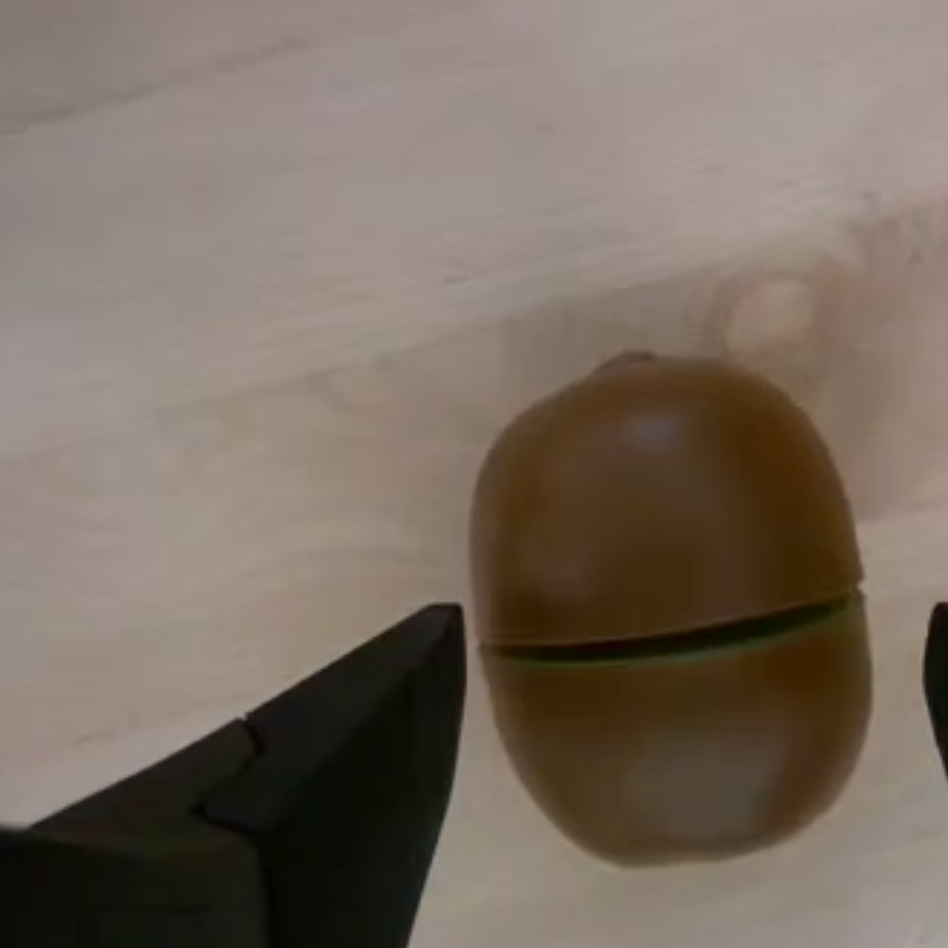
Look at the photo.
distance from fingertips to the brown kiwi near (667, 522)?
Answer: I estimate 1.4 cm.
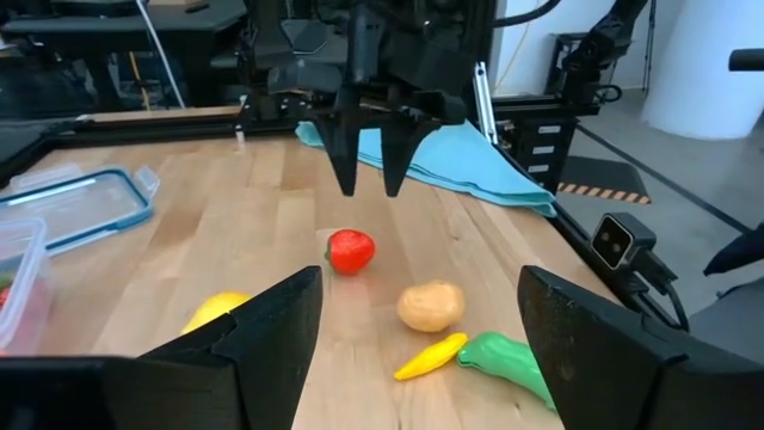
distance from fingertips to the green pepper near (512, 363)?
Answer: I estimate 20.8 cm.
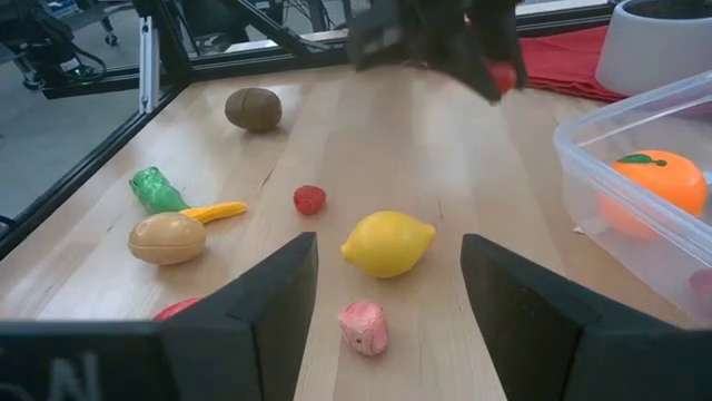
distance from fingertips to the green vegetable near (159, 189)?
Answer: I estimate 29.0 cm.
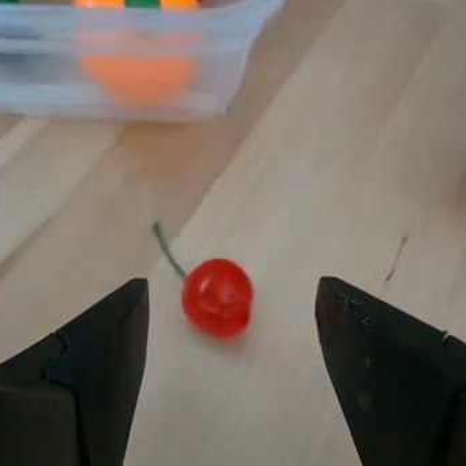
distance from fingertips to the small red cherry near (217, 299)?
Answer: I estimate 2.7 cm.
